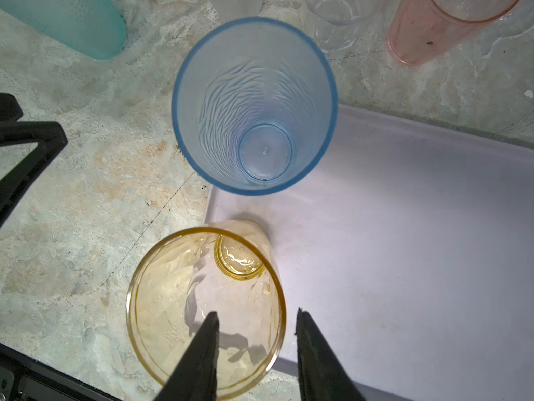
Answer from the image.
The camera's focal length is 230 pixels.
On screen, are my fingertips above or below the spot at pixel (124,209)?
Below.
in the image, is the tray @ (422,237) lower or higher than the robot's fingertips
Higher.
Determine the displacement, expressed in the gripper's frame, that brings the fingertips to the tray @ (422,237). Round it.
17cm to the right, 6cm down and 13cm forward.
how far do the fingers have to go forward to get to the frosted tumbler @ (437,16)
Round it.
Around 15cm.
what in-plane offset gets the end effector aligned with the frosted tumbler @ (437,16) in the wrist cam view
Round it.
14cm to the right and 12cm up.
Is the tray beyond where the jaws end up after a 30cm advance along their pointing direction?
No.
